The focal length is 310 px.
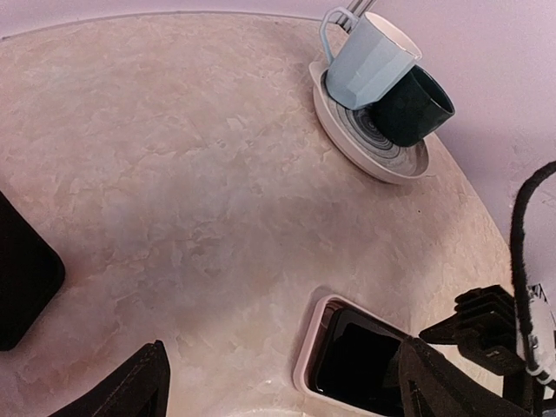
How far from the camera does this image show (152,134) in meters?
0.23

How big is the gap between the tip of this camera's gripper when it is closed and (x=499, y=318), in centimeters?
9.8

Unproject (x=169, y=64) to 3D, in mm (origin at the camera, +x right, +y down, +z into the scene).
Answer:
(-113, -150, 282)

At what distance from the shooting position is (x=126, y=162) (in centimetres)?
21.2

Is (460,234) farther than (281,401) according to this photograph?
Yes

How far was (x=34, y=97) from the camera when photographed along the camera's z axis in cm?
19.3

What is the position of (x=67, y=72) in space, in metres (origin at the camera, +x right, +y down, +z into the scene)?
(-0.198, -0.128, 0.220)

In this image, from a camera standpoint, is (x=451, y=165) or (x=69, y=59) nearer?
(x=69, y=59)

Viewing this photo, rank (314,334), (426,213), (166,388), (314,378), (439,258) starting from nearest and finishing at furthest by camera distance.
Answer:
(166,388)
(314,378)
(314,334)
(439,258)
(426,213)

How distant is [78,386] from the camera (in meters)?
0.13

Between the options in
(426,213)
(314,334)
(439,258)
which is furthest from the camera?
(426,213)

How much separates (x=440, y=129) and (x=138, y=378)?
0.66m

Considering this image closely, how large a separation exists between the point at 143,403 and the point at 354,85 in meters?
0.35

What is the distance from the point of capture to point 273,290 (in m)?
0.22

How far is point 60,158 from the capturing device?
187mm

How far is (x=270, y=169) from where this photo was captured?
10.84 inches

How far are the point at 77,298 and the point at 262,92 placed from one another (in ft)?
0.89

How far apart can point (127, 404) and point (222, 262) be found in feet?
0.49

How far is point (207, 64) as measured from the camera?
30.6 centimetres

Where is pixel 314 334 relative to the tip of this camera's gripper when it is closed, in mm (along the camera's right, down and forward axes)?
(25, 42, 120)

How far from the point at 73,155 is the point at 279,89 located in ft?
0.78

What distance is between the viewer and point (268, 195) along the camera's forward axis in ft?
0.85

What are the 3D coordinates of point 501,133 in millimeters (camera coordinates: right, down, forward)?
(433, -147, 474)

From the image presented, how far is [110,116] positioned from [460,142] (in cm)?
61.1

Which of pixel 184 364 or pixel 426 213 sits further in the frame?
pixel 426 213

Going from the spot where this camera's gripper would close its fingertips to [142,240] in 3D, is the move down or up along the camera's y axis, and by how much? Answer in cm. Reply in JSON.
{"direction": "up", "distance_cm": 3.0}

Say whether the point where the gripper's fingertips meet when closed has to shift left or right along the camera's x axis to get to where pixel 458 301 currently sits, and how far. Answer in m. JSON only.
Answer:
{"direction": "right", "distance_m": 0.087}
